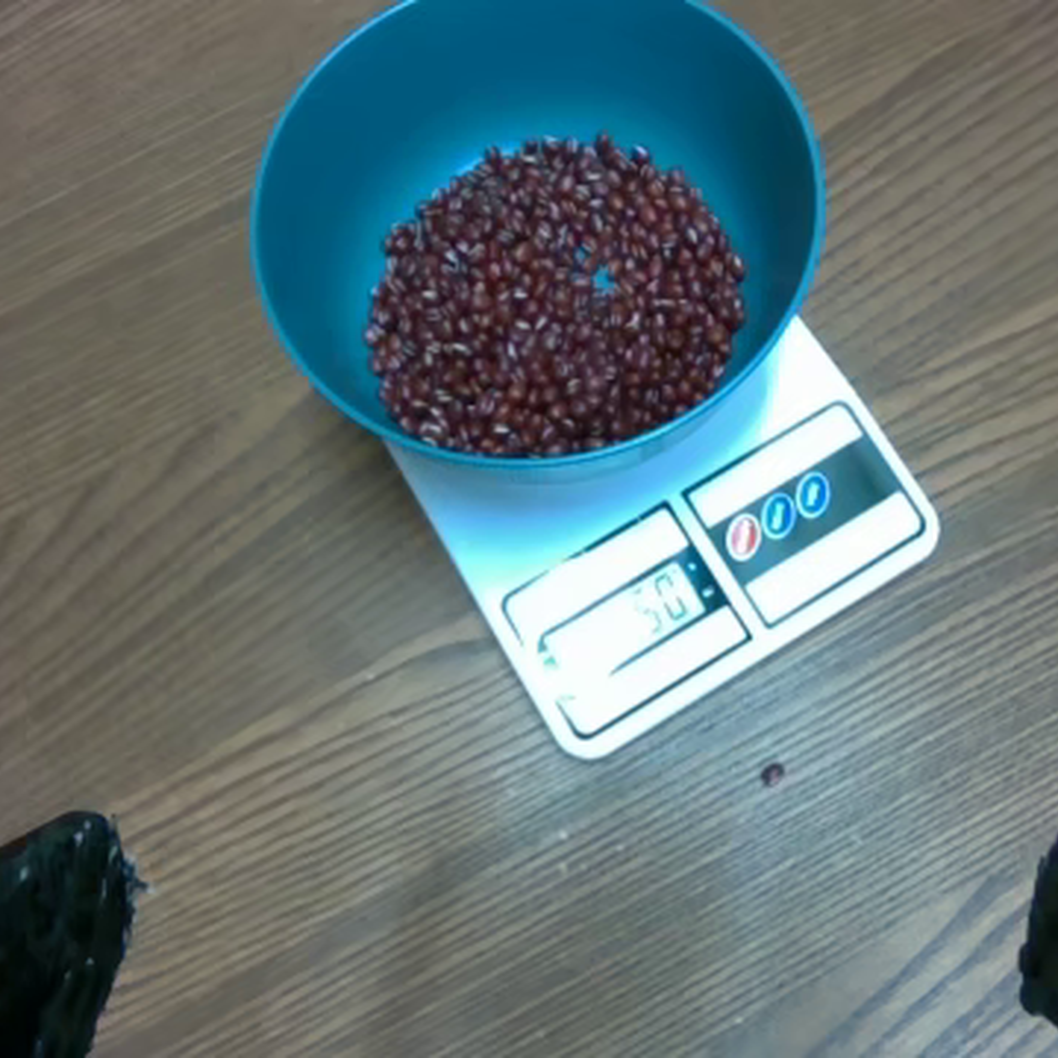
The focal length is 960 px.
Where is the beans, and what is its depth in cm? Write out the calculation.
Location: (553, 295)
Edge pixels: (369, 321), (744, 271)
Size in pixels = √((744 - 369)² + (321 - 271)²) = 378 px
True size ≈ 12.9 cm
Depth = focal length × true size / size in pixels = 960 × 12.9 / 378 = 32.8 cm
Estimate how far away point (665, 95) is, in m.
0.323
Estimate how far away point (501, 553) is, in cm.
32.9
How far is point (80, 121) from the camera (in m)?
0.422
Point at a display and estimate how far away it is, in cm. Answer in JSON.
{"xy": [636, 612], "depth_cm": 32.4}
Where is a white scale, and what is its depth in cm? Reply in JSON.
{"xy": [844, 545], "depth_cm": 32.9}
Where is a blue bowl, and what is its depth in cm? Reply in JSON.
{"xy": [304, 204], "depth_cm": 29.8}
